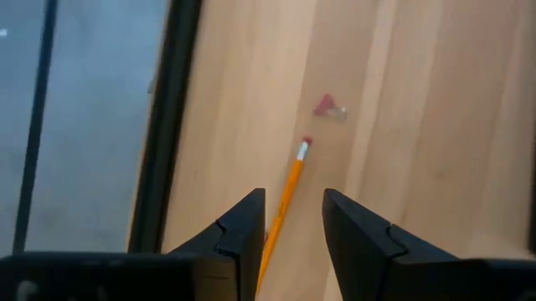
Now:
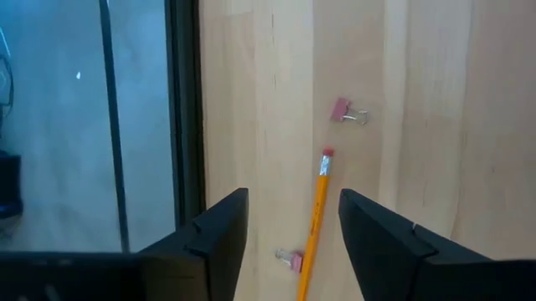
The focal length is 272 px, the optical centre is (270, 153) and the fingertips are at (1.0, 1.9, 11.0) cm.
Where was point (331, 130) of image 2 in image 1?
[313, 122]
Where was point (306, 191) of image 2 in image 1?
[280, 174]
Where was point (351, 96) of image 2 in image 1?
[335, 94]
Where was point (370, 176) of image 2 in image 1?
[340, 167]
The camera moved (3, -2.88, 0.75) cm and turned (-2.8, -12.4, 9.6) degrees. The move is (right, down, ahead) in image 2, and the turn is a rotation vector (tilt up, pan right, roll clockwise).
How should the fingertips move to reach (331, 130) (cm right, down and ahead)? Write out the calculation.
Match in image 1: (313, 122)
Lens distortion: small
Corrected for the turn = (313, 122) rotated by (2.8, 12.4, -9.6) degrees = (369, 94)
Parallax in x = 369 − 331 = 38 px
Pixels from centre = 369 − 270 = 99 px
Depth = (focal length × move right − pixels from centre × move ahead) ÷ parallax = (272 × 3 − 99 × 0.75) ÷ 38 = (816 − 74.25) ÷ 38 = 741.75 ÷ 38 = 19.5 cm
Right of the camera = (x − centre x) × depth ÷ focal length = (331 − 270) × 19.5 ÷ 272 = 4.4 cm
Down from the camera = (y − centre y) × depth ÷ focal length = (130 − 153) × 19.5 ÷ 272 = -1.6 cm
Offset = (right, down, depth) − fingertips = (4.4, -1.6, 19.5) − (1.0, 1.9, 11.0) = (3.4, -3.5, 8.5) cm
Would the fingertips close on that exact spot? no
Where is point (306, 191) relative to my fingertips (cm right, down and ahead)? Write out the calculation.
Match in image 1: (280, 174)
Lens distortion: small
Corrected for the turn = (280, 174) rotated by (2.8, 12.4, -9.6) degrees = (342, 154)
Parallax in y = 154 − 191 = -37 px
Pixels from centre = 154 − 153 = 1 px
Depth = (focal length × move down − pixels from centre × move ahead) ÷ parallax = (272 × (-2.88) − 1 × 0.75) ÷ (-37) = (-783.36 − 0.75) ÷ (-37) = -784.11 ÷ (-37) = 21.2 cm
Right of the camera = (x − centre x) × depth ÷ focal length = (306 − 270) × 21.2 ÷ 272 = 2.8 cm
Down from the camera = (y − centre y) × depth ÷ focal length = (191 − 153) × 21.2 ÷ 272 = 3.0 cm
Offset = (right, down, depth) − fingertips = (2.8, 3.0, 21.2) − (1.0, 1.9, 11.0) = (1.8, 1.1, 10.2) cm
Would the fingertips close on that exact spot? no
